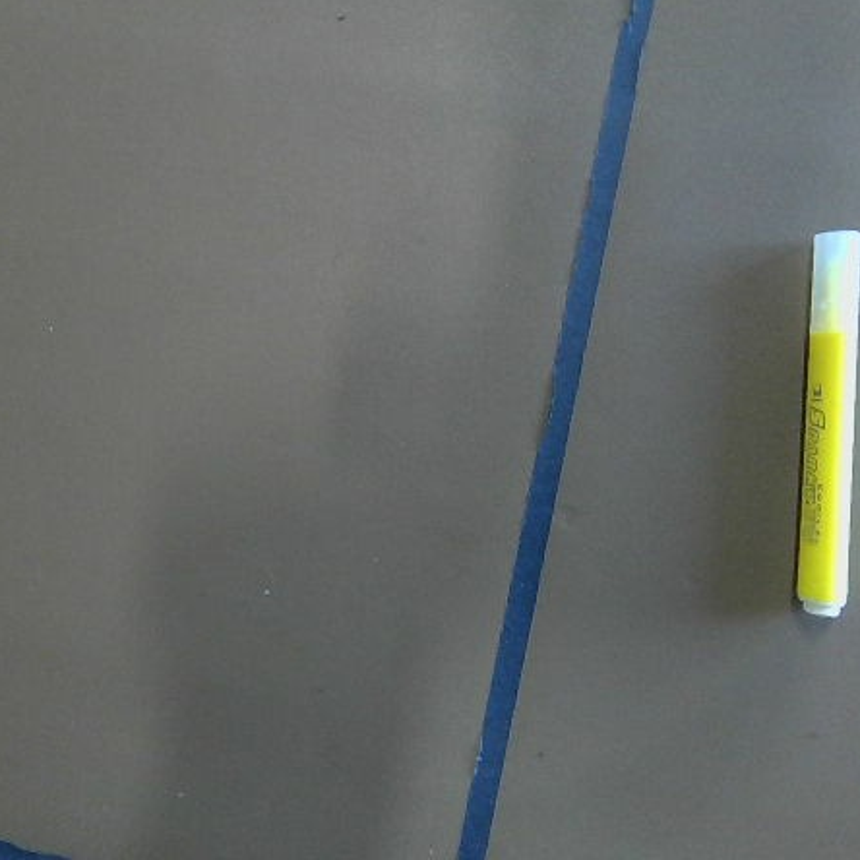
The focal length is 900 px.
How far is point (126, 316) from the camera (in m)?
0.348
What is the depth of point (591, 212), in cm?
33.3
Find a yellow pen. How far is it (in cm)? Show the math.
Pixel: (835, 250)
Edge pixels: (821, 614), (836, 231)
Apparent span = √((836 − 821)² + (614 − 231)²) = 383 px
Actual span ≈ 13.4 cm
Depth = focal length × actual span ÷ apparent span = 900 × 13.4 ÷ 383 = 31.5 cm
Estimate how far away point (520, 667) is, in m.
0.329
